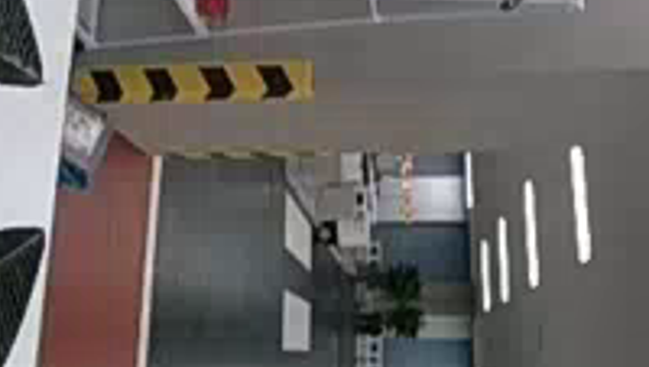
estimated depth of pixel 527,319 - 9.01 metres.
estimated depth of pixel 228,30 - 2.18 metres.
camera range to pixel 624,245 - 5.37 metres.
